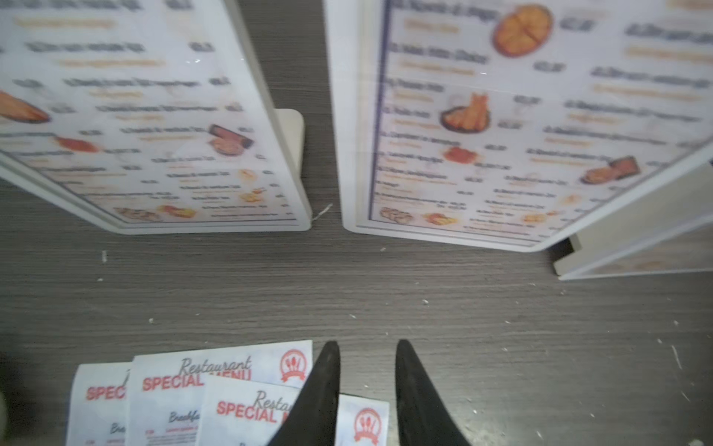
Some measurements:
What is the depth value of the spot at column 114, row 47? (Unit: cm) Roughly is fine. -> 9 centimetres
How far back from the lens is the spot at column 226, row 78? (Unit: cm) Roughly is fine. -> 10 centimetres
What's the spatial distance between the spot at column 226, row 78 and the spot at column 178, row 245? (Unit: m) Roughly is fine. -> 0.17 metres
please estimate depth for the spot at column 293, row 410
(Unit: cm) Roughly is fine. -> 6 centimetres
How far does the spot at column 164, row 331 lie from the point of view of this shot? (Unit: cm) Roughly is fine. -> 20 centimetres
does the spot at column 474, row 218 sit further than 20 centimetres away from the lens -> no
